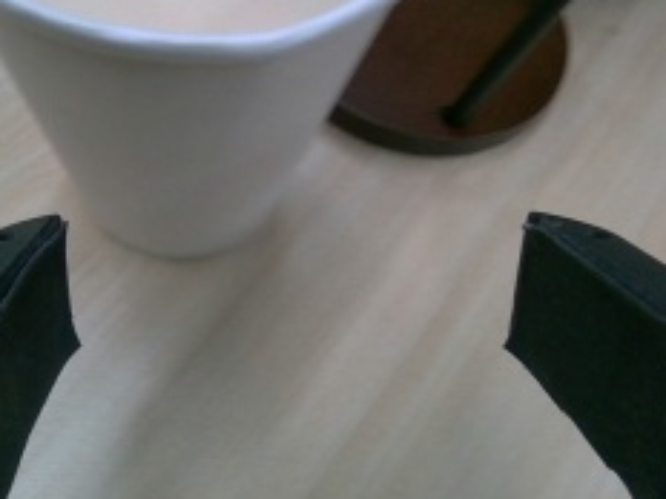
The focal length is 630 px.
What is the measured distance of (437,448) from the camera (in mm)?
174

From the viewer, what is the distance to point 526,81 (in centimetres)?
21.8

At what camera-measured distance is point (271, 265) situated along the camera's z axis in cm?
18.2

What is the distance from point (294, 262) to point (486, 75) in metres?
0.07

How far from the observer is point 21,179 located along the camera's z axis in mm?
173

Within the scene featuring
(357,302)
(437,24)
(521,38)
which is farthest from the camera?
(437,24)

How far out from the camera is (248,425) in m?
0.16

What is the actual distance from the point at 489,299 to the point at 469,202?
3.2 centimetres

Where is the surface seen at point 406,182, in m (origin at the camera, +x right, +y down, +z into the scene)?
(0.022, -0.022, 0.204)

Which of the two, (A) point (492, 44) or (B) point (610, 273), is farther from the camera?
(A) point (492, 44)

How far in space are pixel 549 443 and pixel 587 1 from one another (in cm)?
17.2

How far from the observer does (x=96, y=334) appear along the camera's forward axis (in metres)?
0.16

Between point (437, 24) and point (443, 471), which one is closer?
point (443, 471)

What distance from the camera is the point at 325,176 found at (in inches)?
7.79

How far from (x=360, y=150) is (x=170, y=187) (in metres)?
0.09

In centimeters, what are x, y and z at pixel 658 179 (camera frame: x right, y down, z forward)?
(10.8, -2.4, 22.9)

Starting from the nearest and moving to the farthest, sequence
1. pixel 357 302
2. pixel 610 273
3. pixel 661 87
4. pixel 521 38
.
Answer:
pixel 610 273 < pixel 521 38 < pixel 357 302 < pixel 661 87

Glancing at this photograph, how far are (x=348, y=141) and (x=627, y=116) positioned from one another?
0.10 metres

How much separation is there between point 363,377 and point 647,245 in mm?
106

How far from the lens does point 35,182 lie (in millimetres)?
174

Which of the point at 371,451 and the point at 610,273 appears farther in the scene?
the point at 371,451

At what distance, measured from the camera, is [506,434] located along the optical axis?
0.593 feet

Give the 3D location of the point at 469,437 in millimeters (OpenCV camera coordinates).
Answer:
(35, 50, 178)
